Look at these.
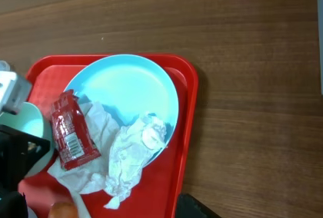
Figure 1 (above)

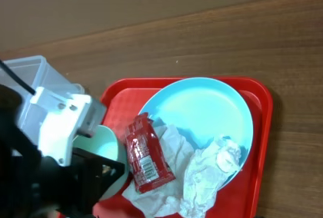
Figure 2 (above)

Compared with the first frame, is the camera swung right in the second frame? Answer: no
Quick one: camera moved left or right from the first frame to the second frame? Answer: left
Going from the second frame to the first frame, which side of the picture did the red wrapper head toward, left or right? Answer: left
